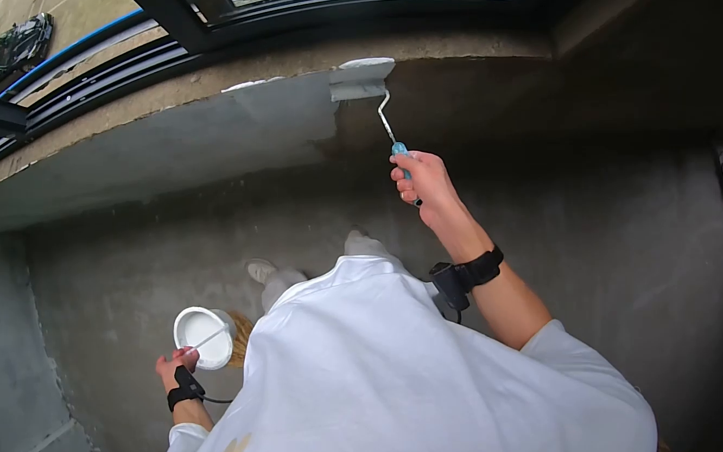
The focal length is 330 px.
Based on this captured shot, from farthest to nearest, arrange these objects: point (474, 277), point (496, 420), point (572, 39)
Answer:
point (572, 39), point (474, 277), point (496, 420)

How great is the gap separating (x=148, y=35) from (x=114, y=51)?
0.334 feet

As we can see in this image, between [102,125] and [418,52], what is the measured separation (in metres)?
0.66

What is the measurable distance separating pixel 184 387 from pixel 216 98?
549 mm

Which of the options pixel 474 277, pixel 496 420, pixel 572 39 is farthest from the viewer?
pixel 572 39

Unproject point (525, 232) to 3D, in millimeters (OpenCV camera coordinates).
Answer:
(975, 45, 1808)

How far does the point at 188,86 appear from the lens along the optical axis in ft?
1.75

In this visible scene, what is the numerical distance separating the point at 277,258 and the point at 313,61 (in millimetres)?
1260

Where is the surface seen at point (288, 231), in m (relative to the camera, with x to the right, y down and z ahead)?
(-0.377, 0.031, 1.691)

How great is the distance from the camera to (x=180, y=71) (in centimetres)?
51.6

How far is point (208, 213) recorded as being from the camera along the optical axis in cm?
170.6

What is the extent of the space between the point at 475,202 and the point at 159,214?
1.84 m

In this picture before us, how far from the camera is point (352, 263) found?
63.5 centimetres

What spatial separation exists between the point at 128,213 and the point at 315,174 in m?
1.18

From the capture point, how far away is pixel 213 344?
824mm

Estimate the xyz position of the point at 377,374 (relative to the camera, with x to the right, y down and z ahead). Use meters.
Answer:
(0.016, 0.136, 0.283)

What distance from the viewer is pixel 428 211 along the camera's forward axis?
461mm

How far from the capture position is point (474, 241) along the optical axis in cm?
42.4

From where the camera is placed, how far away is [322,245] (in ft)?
5.48

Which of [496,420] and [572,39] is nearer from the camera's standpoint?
[496,420]

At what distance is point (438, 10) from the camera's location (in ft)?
1.69

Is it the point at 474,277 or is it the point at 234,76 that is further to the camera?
the point at 234,76

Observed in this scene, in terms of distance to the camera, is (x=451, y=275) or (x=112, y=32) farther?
(x=112, y=32)
